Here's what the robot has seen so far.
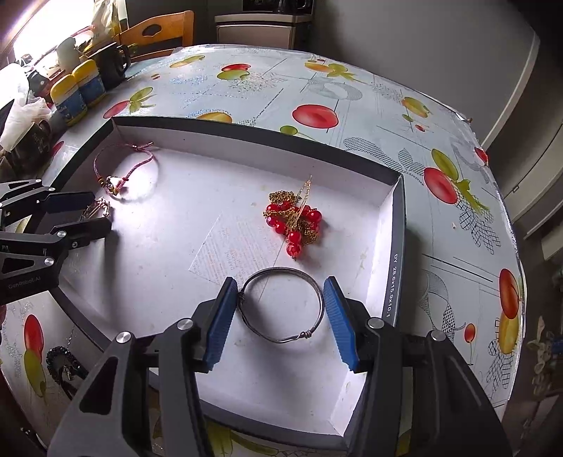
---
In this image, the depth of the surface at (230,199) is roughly 158 mm.
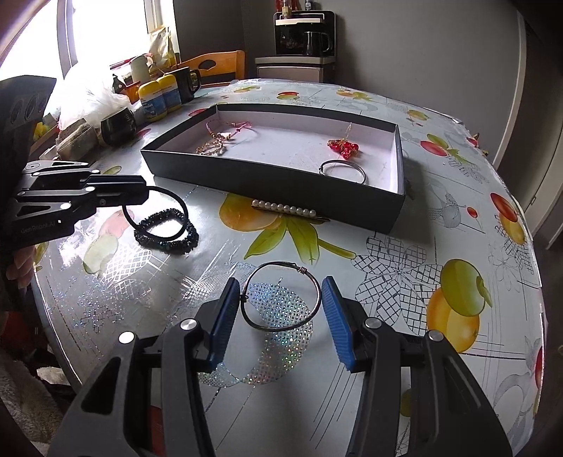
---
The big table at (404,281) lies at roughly 135 mm from the camera.
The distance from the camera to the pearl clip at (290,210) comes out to 180 mm.
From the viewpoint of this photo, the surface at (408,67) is 852 mm away.
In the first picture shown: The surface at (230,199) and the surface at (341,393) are 153 mm apart.
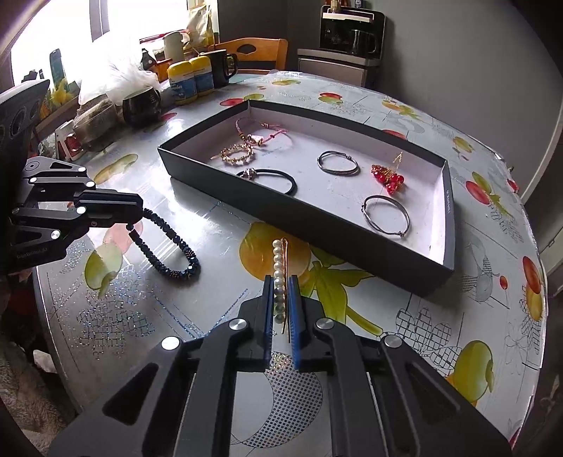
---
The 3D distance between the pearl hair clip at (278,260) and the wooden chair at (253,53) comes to 901 mm.
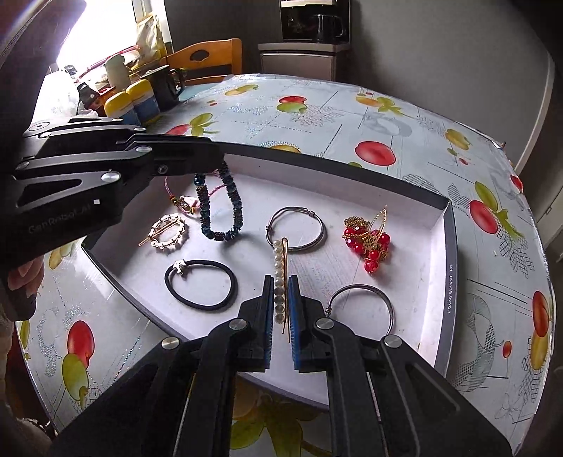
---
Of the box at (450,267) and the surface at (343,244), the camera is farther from the surface at (343,244).
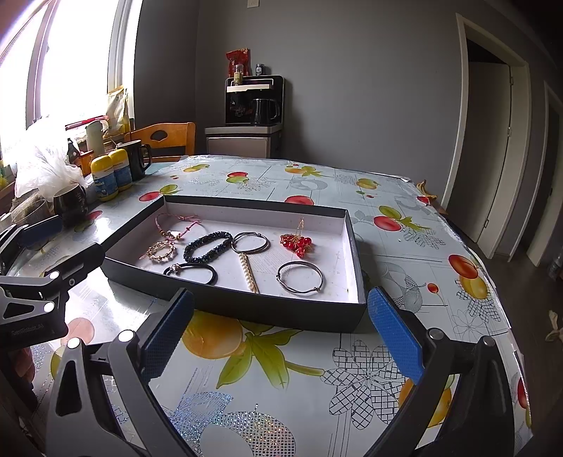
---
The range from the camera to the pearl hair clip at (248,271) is 231 mm.
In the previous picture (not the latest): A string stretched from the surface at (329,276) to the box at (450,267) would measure 92 mm.
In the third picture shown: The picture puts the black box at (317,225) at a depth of 149 mm.
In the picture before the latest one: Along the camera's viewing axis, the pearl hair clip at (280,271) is 132 mm out.
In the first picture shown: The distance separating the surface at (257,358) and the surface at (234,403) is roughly 33 mm.
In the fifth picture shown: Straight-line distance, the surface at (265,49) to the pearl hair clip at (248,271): 1526 mm.
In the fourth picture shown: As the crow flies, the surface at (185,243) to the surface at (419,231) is 211 mm.
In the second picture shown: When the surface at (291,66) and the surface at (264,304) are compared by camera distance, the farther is the surface at (291,66).
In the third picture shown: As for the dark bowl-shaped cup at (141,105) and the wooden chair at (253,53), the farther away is the wooden chair.
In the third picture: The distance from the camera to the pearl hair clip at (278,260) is 135 mm.
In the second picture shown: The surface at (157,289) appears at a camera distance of 142 mm.
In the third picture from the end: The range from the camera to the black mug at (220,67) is 456 mm.
